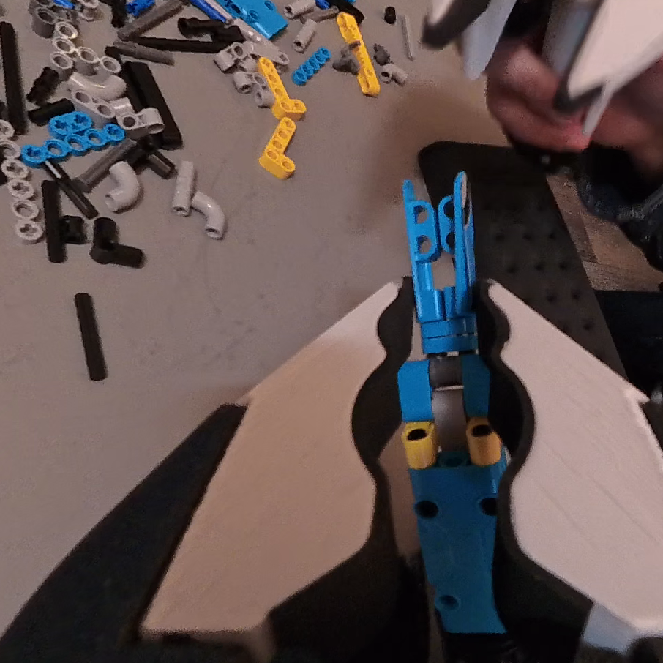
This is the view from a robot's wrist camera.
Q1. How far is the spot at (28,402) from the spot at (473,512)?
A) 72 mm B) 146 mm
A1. B) 146 mm

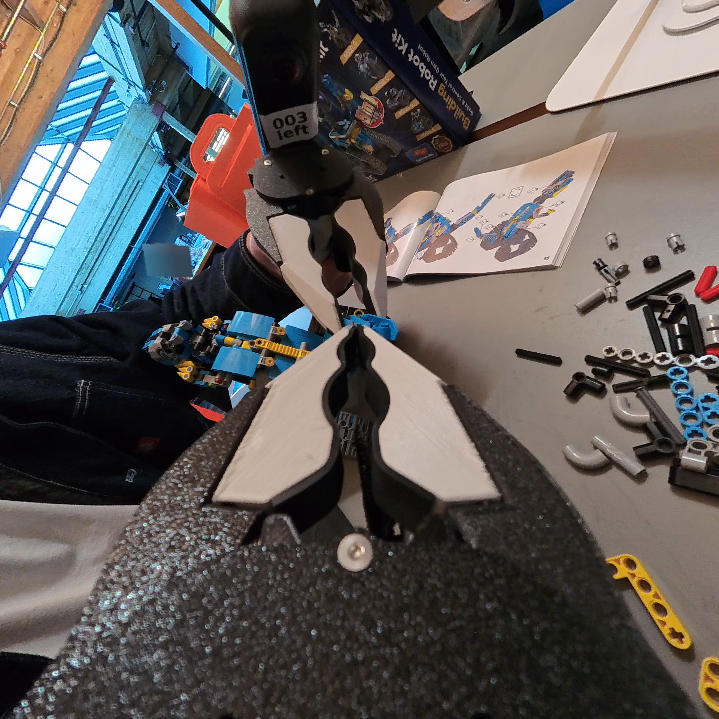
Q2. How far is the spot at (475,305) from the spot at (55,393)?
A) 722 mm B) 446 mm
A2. B) 446 mm

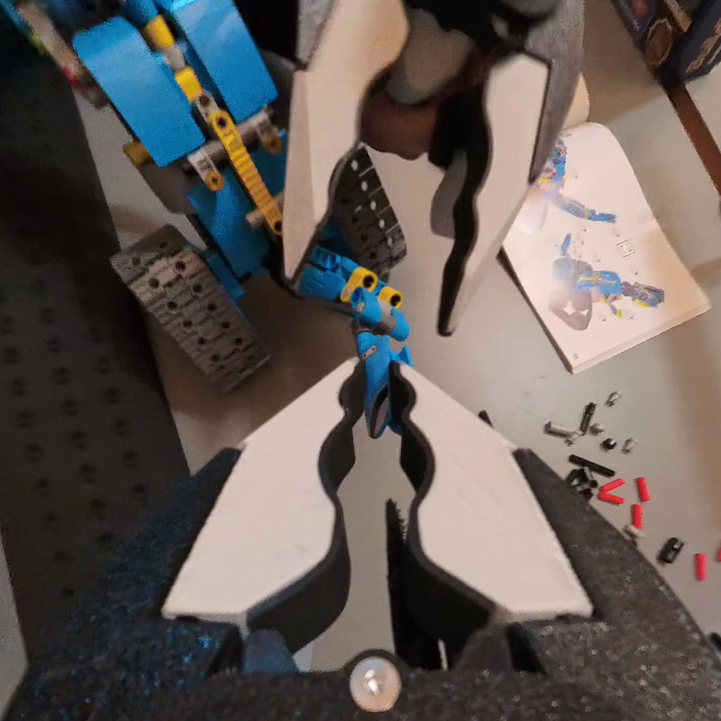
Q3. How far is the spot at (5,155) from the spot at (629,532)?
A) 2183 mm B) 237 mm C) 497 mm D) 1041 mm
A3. C) 497 mm

